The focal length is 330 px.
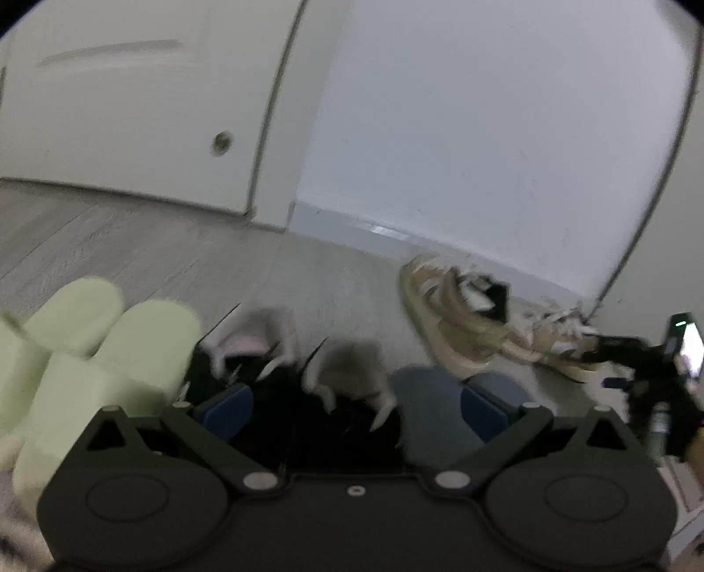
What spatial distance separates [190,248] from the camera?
0.426 metres

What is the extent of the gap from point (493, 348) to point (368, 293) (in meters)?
0.200

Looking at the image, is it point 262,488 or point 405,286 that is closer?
point 262,488

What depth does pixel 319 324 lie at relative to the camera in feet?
1.246

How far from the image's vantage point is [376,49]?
38.0 cm

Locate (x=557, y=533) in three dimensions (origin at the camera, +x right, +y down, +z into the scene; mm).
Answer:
(33, 39, 37)

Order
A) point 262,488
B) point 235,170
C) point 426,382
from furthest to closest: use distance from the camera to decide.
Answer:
1. point 235,170
2. point 426,382
3. point 262,488

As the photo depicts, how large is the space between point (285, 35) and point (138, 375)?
1.580 ft

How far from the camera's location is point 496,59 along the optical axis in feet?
1.234

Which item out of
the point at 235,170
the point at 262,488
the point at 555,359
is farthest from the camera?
the point at 235,170

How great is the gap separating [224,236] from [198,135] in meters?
0.181

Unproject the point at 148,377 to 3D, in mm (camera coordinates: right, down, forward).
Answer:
(-166, 58, 212)

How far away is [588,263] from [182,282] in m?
0.759

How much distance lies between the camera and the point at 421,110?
0.436m

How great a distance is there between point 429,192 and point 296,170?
8.70 inches

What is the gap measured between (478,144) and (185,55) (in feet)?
1.655

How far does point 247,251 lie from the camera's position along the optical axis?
0.464 meters

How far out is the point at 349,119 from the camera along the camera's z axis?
1.458ft

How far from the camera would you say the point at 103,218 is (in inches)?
16.58

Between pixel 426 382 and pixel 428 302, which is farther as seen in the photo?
pixel 428 302

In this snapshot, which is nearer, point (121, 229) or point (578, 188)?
point (121, 229)

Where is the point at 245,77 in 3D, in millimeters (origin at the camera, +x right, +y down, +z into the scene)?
(-174, -346, 389)

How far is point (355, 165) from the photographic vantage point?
488 millimetres
